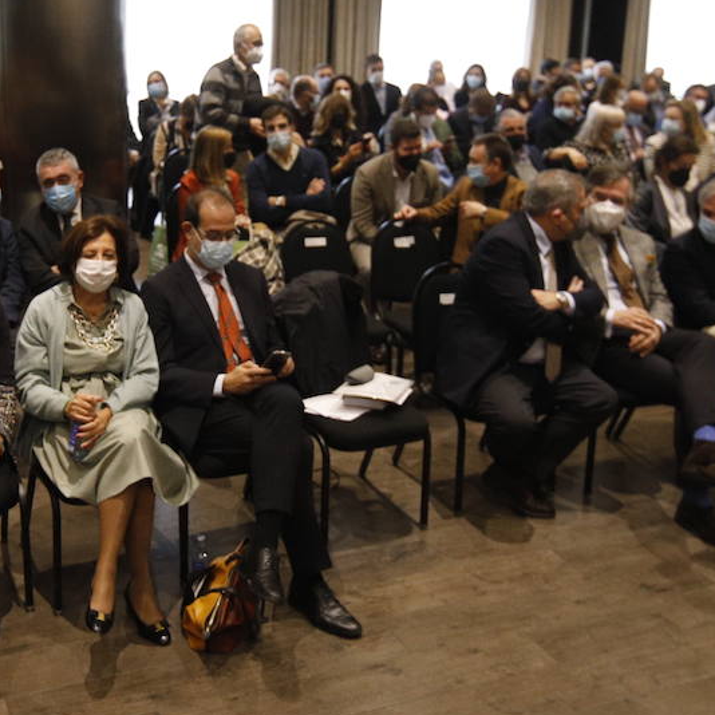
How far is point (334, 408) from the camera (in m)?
3.951
